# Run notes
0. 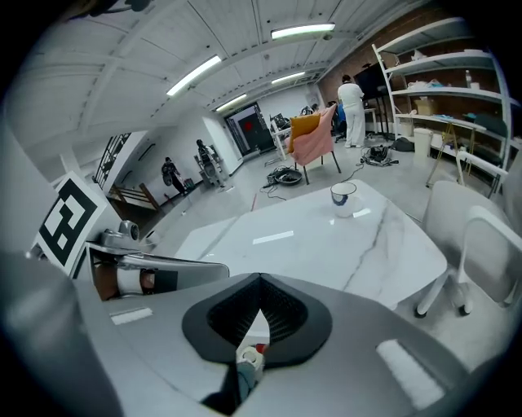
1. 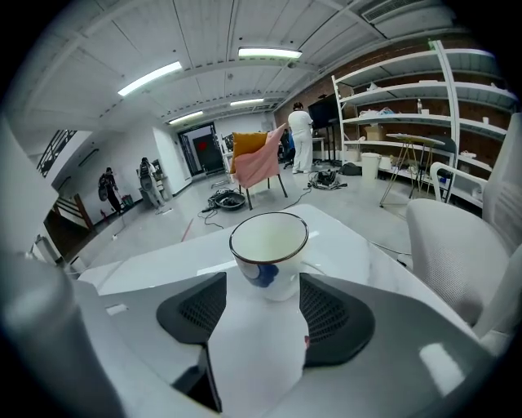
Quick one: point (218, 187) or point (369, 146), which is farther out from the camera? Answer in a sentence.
Between point (369, 146) and point (218, 187), the greater distance from the camera belongs to point (218, 187).
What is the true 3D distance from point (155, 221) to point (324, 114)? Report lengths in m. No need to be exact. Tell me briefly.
Point (155, 221) and point (324, 114) sit about 4.3 m from each other.
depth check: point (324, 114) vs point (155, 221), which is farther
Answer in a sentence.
Between point (324, 114) and point (155, 221), the one lying at greater depth is point (324, 114).
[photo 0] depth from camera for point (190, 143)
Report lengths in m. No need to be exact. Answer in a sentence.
Seen from the camera, point (190, 143) lies at a depth of 3.6 m.
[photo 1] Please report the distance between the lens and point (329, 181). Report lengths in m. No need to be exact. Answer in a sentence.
Relative to the camera, point (329, 181) sits at a depth of 1.5 m.
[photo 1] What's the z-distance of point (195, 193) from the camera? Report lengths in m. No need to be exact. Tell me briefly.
Point (195, 193) is at a depth of 3.0 m.
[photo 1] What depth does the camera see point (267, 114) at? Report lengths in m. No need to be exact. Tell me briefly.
The z-distance from the camera to point (267, 114) is 4.9 m.
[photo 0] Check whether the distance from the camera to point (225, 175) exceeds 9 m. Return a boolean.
False
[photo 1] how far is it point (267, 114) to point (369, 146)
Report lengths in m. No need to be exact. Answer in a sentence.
The segment joining point (267, 114) and point (369, 146) has a length of 4.8 m.
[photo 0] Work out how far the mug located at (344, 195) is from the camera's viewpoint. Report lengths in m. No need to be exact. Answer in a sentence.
The range from the camera to the mug located at (344, 195) is 0.3 m.
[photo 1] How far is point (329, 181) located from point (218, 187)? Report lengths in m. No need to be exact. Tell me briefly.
The Euclidean distance from point (329, 181) to point (218, 187) measures 2.4 m.
